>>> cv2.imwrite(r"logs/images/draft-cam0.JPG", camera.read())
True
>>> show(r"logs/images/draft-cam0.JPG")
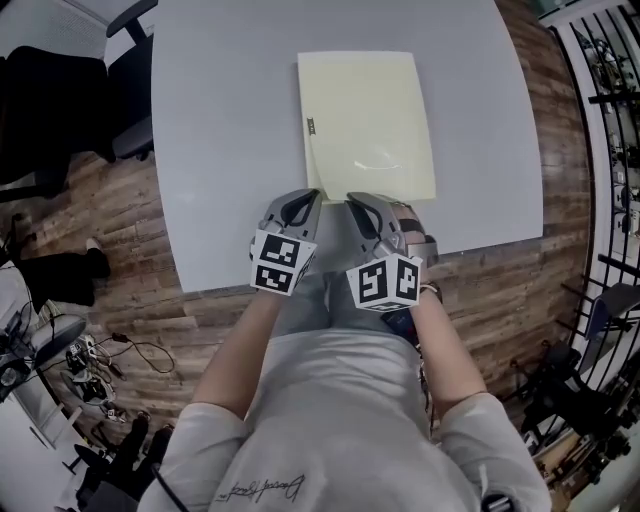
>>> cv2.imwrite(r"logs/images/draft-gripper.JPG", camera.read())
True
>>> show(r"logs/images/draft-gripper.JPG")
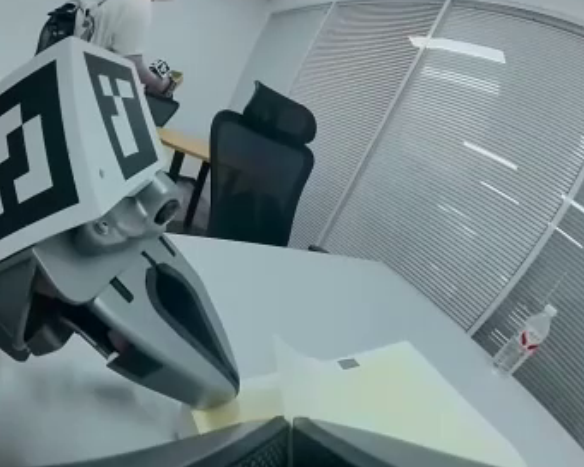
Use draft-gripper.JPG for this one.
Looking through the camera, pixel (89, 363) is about 7 in away.
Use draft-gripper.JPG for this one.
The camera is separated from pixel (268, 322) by 13 in.
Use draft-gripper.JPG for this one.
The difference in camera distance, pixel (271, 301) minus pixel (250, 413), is 10 in.
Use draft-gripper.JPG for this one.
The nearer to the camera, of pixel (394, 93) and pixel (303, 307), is pixel (303, 307).
